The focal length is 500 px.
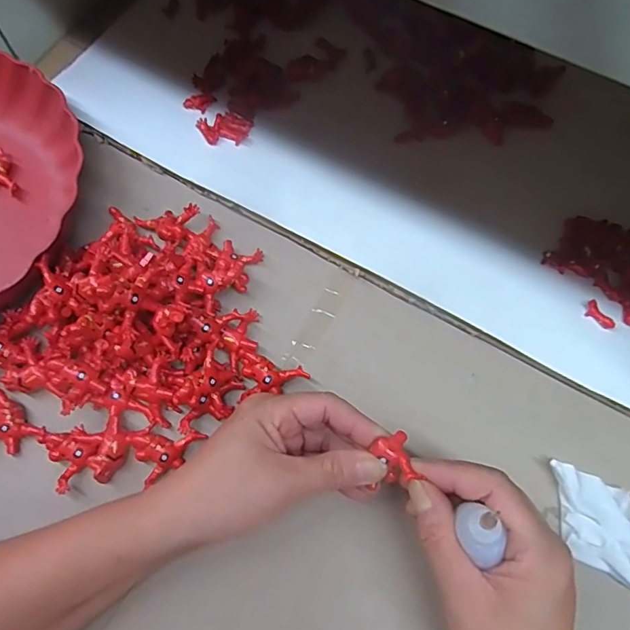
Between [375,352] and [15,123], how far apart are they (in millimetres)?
346

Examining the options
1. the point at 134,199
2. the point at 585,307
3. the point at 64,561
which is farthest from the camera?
the point at 134,199

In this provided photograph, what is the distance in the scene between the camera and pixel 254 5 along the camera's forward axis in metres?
0.44

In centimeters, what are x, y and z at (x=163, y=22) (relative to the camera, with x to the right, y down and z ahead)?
(-13.4, -25.8, 43.8)

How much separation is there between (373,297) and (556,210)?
159 mm

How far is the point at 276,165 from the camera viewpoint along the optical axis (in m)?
0.40

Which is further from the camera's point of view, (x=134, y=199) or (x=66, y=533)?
(x=134, y=199)

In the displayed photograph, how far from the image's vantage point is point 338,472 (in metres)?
0.27

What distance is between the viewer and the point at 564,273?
0.37 m

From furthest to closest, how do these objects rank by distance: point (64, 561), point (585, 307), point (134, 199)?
point (134, 199), point (585, 307), point (64, 561)

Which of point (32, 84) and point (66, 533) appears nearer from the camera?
point (66, 533)

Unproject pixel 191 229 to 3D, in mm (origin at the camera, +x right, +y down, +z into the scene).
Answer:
(-93, -65, 374)

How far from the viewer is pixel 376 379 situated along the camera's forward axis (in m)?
0.35

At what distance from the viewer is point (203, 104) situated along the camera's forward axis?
15.81 inches

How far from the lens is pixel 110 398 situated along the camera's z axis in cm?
32.3

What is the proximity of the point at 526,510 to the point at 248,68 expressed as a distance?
382 millimetres

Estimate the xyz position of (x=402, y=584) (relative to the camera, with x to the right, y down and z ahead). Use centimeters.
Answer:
(5.3, 16.4, 30.4)

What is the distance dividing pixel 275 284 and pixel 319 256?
3.9 cm

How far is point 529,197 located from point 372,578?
29.8 centimetres

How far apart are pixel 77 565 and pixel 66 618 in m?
0.04

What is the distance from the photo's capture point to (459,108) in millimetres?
410

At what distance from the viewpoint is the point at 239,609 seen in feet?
0.99
